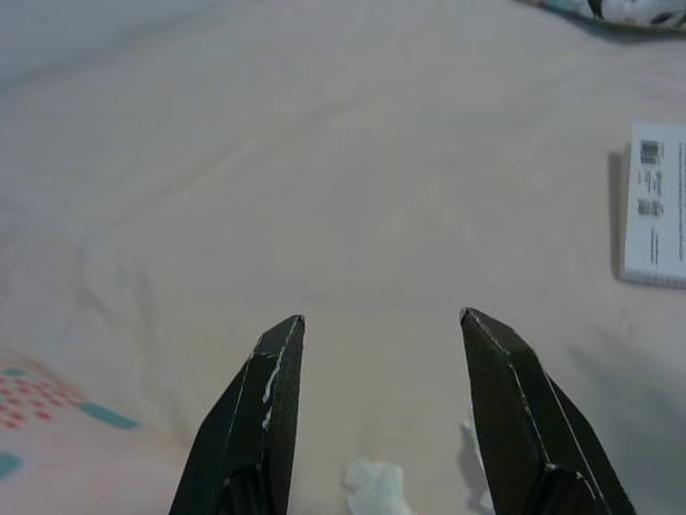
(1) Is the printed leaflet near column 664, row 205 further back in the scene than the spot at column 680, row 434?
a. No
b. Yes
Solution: b
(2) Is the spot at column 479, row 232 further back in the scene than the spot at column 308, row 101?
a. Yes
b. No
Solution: b
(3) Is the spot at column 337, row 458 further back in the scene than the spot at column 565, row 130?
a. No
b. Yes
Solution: a
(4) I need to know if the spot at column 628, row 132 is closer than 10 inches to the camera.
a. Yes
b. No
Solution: b
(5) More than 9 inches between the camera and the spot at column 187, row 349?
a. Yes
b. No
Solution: a
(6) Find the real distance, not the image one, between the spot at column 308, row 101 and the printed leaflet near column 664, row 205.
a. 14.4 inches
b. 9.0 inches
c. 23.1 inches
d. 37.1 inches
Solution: a
